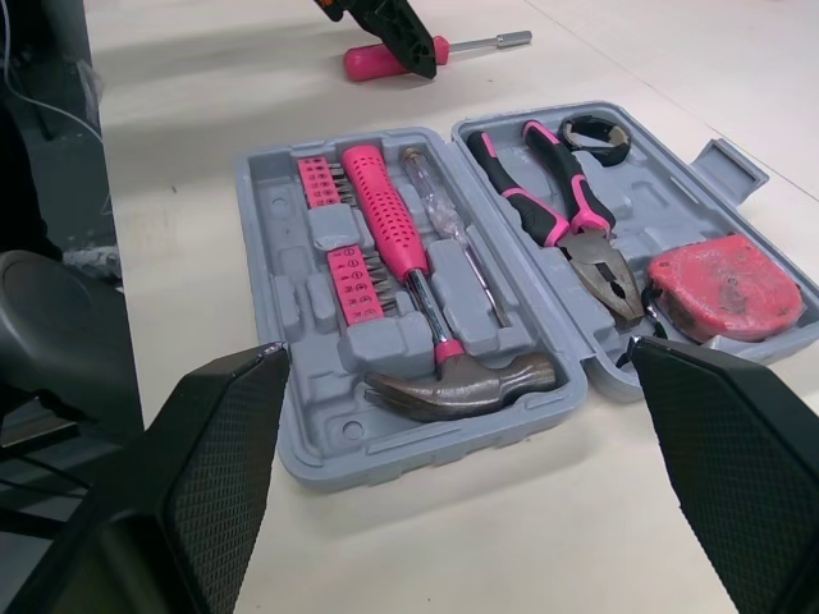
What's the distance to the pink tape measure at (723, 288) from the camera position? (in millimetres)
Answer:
228
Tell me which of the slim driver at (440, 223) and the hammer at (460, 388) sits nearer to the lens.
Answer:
hammer
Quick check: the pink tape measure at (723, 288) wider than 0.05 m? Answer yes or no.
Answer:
yes
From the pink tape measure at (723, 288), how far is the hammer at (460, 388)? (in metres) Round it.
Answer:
0.13
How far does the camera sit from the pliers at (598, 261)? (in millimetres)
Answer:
245
